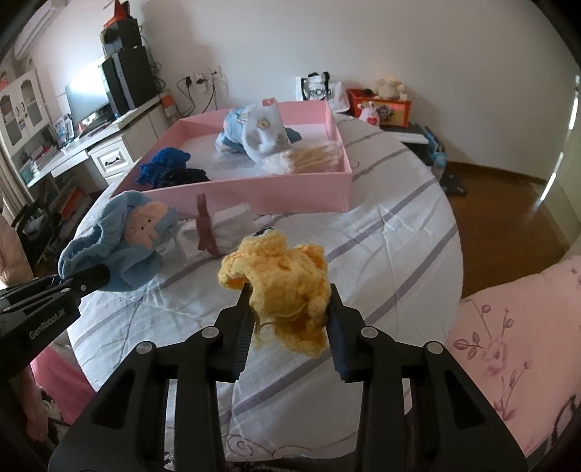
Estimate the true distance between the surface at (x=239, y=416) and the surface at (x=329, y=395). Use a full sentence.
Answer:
The surface at (x=329, y=395) lies at a distance from the surface at (x=239, y=416) of about 61mm.
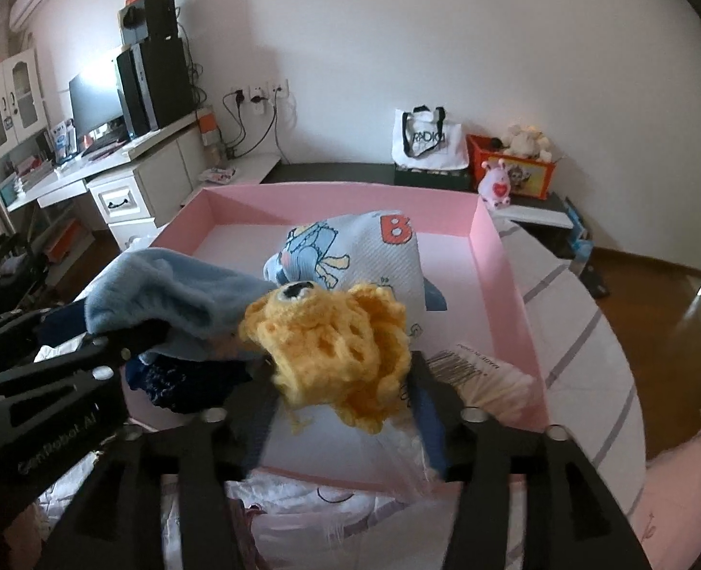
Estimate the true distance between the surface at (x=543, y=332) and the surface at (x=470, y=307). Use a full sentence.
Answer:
The surface at (x=470, y=307) lies at a distance from the surface at (x=543, y=332) of about 63mm.
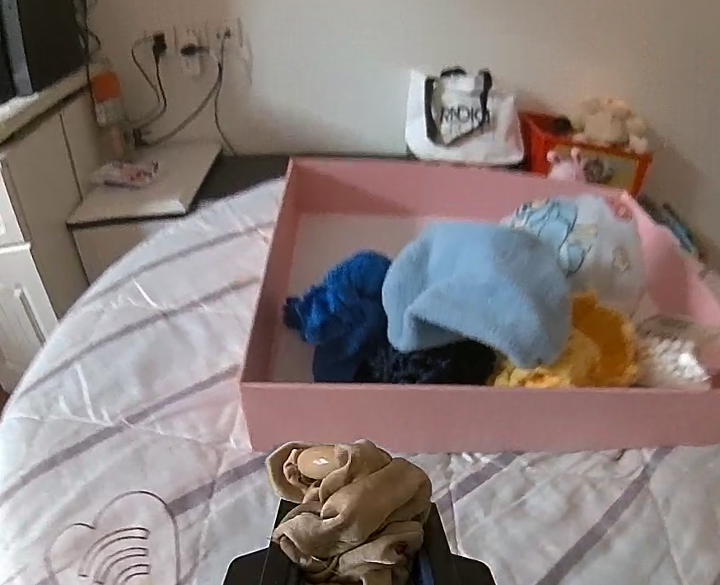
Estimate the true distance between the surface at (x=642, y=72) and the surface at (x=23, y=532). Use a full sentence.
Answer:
The surface at (x=23, y=532) lies at a distance from the surface at (x=642, y=72) of about 1677mm.
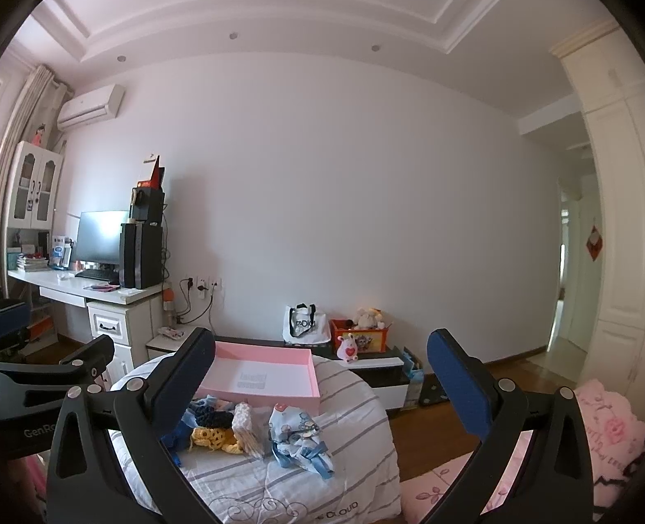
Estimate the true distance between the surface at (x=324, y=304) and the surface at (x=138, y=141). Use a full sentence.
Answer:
The surface at (x=138, y=141) lies at a distance from the surface at (x=324, y=304) of about 1915mm.
